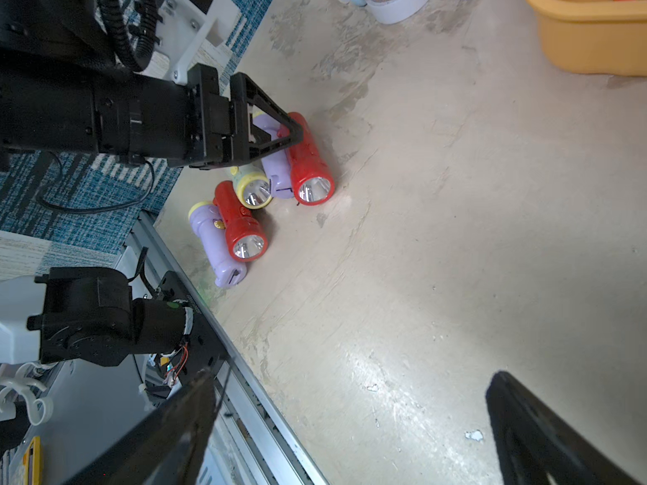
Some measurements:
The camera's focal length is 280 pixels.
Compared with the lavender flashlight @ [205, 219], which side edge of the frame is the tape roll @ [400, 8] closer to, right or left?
Right.

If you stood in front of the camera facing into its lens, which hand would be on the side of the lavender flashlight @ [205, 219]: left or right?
Right.

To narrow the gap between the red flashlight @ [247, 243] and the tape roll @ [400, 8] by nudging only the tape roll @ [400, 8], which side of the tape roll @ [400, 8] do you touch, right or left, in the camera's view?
Right.

